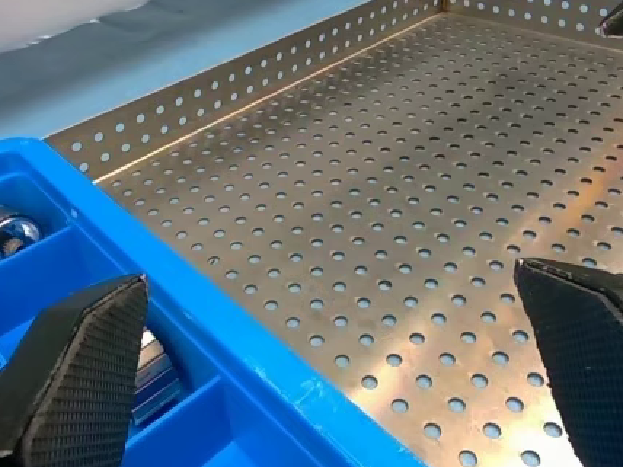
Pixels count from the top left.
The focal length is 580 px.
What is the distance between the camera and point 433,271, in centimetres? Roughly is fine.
It's 29 centimetres away.

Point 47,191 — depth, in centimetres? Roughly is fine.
26 centimetres from the camera.

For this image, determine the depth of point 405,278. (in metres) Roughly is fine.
The camera is 0.28 metres from point 405,278.

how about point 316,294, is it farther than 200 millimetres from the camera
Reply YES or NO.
YES

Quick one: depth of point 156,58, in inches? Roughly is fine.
Roughly 20 inches.

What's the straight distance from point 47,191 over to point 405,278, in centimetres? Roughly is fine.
18 centimetres or so.

